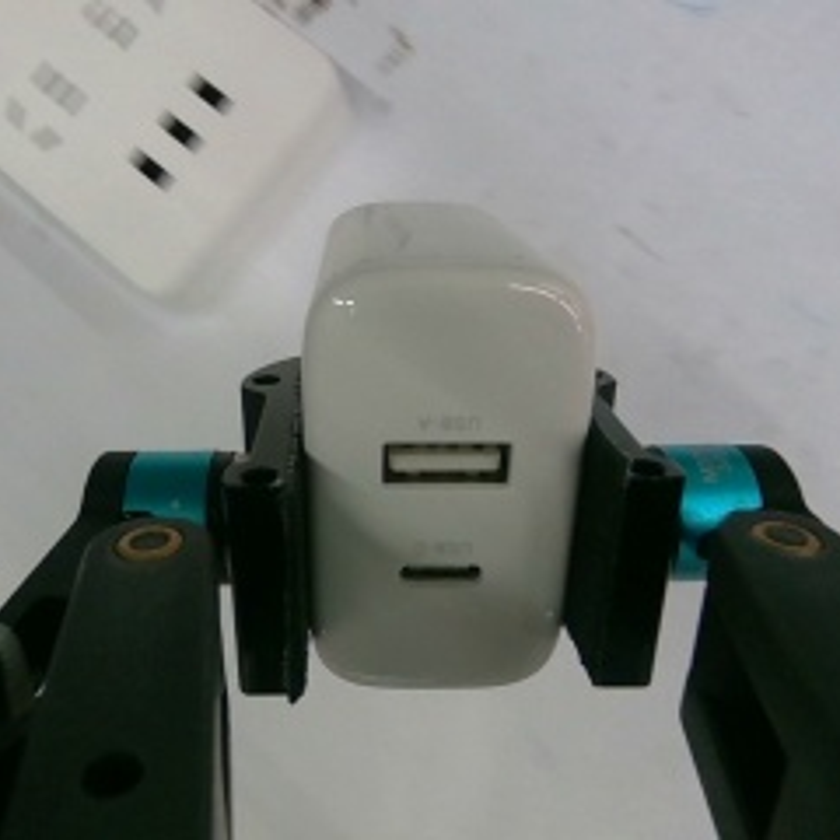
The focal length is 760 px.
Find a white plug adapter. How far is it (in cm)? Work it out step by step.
Position in the image: (446, 358)
Edges: (306, 444), (582, 444)
Apparent size = 582 - 306 = 276 px
True size ≈ 3.2 cm
Distance = focal length * true size / apparent size = 760 * 3.2 / 276 = 8.8 cm
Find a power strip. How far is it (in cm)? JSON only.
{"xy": [152, 110], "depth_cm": 22.6}
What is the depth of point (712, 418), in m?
0.225
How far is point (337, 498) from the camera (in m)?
0.091
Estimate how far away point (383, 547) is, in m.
0.093
